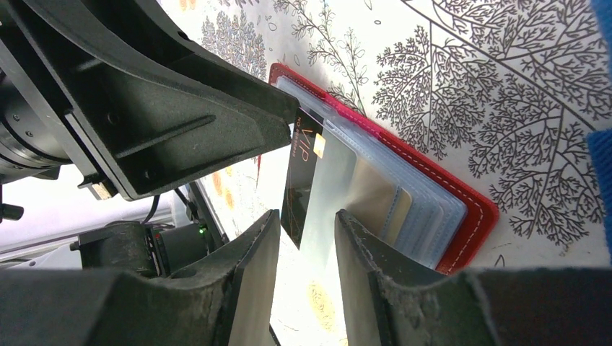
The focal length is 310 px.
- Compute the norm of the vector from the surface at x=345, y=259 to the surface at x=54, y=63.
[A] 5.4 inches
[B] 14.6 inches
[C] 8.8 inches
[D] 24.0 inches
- [A] 5.4 inches
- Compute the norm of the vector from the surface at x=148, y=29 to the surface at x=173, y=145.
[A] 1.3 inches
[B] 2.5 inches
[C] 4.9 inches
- [B] 2.5 inches
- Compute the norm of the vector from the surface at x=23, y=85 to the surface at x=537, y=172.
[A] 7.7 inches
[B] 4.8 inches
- [A] 7.7 inches
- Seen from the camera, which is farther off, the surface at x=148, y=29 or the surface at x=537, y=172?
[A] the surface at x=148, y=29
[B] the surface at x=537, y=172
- [A] the surface at x=148, y=29
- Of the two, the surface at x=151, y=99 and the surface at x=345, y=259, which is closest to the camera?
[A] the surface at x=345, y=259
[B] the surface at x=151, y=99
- [A] the surface at x=345, y=259
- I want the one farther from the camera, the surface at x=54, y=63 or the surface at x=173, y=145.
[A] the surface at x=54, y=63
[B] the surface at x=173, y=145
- [B] the surface at x=173, y=145
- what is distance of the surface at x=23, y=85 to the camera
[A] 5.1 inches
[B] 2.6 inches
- [A] 5.1 inches
